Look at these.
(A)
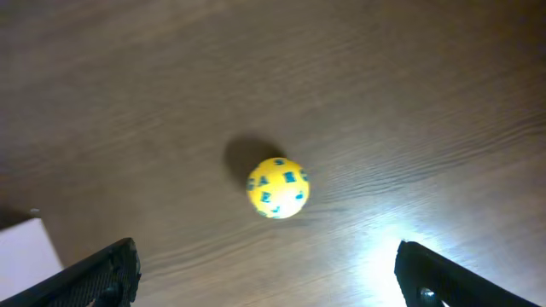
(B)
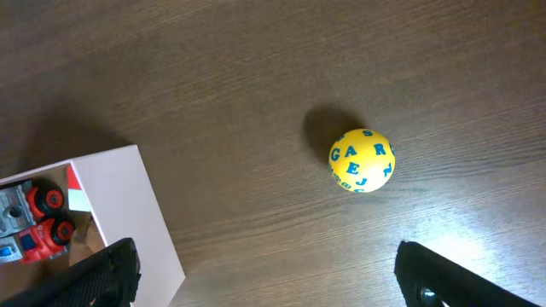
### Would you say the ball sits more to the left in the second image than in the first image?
no

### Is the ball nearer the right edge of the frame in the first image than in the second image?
no

